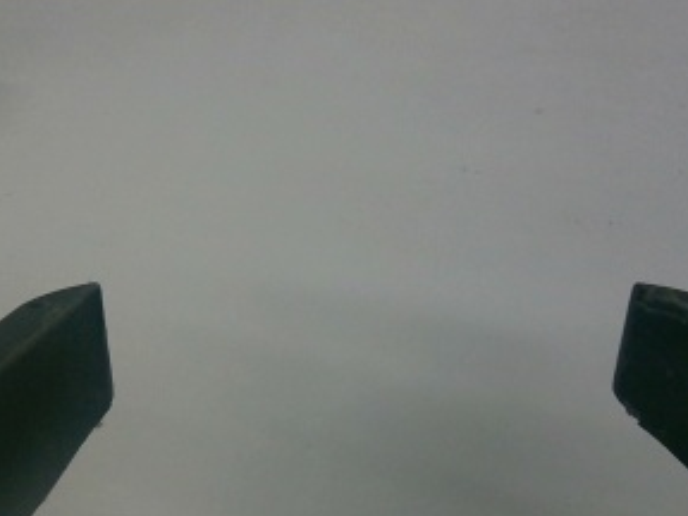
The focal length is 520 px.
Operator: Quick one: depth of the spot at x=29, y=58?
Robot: 13.9 inches
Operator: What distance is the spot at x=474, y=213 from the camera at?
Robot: 8.6 inches
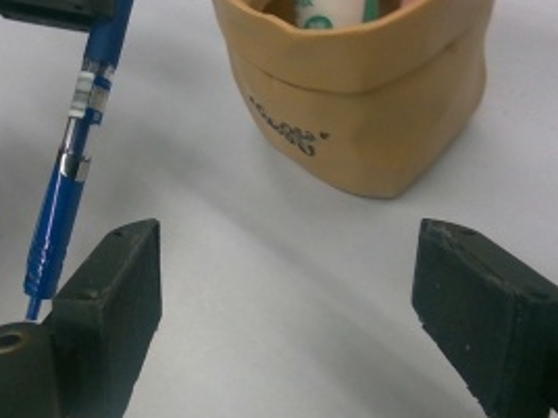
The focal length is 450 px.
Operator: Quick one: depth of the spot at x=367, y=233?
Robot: 6.2 inches
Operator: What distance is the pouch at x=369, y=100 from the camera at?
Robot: 4.6 inches
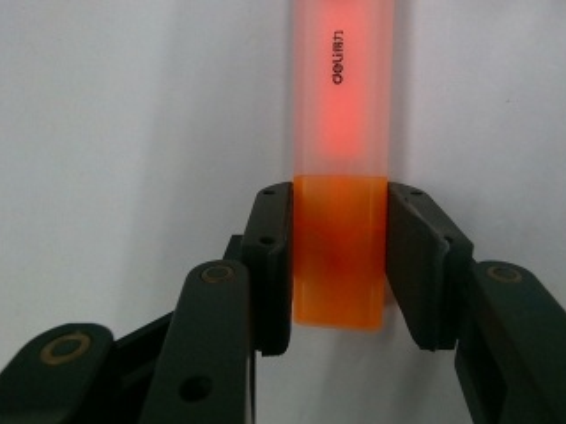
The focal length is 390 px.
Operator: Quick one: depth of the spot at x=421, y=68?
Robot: 3.9 inches
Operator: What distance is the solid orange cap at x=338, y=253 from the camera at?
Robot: 3.7 inches
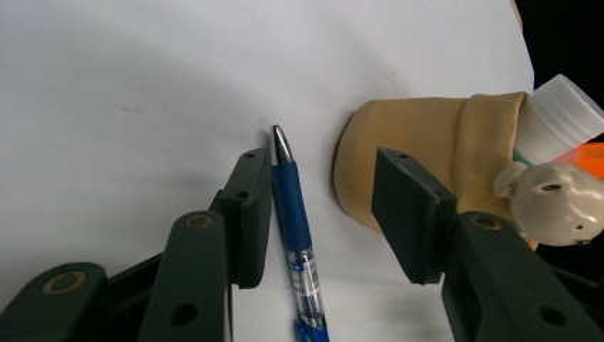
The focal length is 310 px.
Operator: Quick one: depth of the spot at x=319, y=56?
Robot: 6.0 inches
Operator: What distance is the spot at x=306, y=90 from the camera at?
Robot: 5.8 inches
